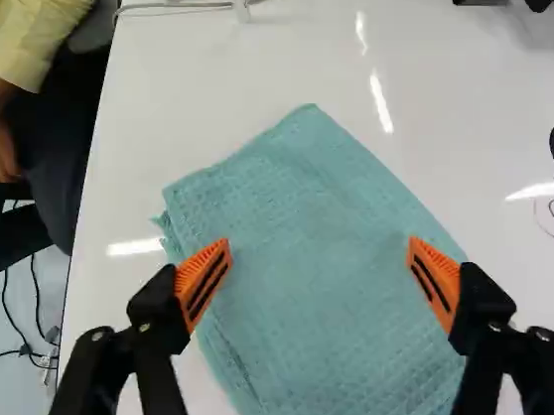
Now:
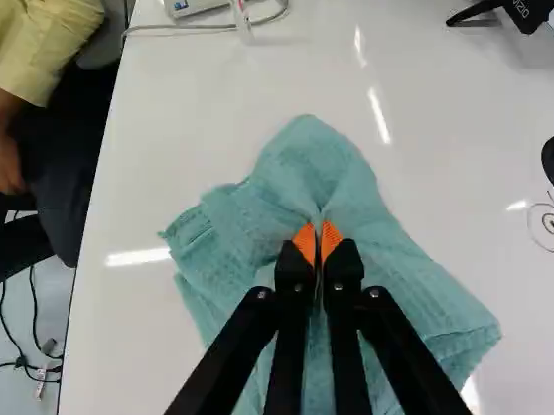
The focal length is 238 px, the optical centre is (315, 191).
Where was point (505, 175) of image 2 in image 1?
[512, 160]
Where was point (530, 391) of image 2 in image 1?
hidden
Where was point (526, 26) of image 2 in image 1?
[537, 4]
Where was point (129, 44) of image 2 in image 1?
[121, 24]
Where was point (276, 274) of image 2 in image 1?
moved
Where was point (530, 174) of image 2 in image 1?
[537, 159]
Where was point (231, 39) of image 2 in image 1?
[227, 18]
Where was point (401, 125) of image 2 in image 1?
[405, 109]
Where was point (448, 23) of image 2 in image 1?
[454, 1]
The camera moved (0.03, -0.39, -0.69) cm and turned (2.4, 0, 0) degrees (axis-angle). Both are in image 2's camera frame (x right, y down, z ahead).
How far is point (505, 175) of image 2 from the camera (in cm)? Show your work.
In image 1: (512, 160)
Lens distortion: small
Without the rotation = (512, 160) rotated by (-2.4, 0, 0) degrees = (511, 170)
Shift in x = 511 - 505 = 6 px, too small to triangulate
Depth by eye: about 24.0 cm
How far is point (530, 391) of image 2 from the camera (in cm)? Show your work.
In image 1: hidden, so can't triangulate
Depth by eye: about 17.3 cm
